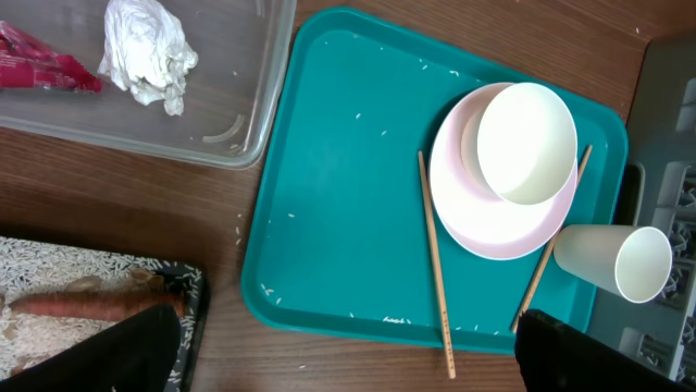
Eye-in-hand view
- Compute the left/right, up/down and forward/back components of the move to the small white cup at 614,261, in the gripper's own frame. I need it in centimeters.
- Go 26 cm right, 13 cm down and 21 cm forward.
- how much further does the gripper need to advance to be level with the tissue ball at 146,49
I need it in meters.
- 0.20 m.
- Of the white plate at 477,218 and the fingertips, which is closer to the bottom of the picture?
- The fingertips are closer to the bottom edge than the white plate at 477,218.
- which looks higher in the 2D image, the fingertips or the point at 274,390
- In the 2D image, the fingertips appear higher than the point at 274,390.
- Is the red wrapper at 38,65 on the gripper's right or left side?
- The answer is left.
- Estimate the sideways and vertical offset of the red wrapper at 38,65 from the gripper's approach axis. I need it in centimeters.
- In the tool frame, pointing the fingers straight at the red wrapper at 38,65 calls for a shift of 22 cm left and 5 cm up.
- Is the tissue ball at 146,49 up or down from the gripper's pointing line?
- To aim directly at the tissue ball at 146,49, the end effector must shift, in its own frame, up.
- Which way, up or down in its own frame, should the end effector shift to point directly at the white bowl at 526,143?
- For pointing at the white bowl at 526,143, the required vertical shift in the tool frame is down.
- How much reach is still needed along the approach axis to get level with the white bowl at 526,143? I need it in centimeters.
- That'd be 30 cm.
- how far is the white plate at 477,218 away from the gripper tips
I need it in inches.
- Around 13 in, I'd say.
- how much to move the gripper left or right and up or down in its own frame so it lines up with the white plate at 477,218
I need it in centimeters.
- The in-plane displacement from the gripper axis to the white plate at 477,218 amounts to 14 cm right and 12 cm down.
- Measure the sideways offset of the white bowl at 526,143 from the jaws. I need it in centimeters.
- Approximately 19 cm right.
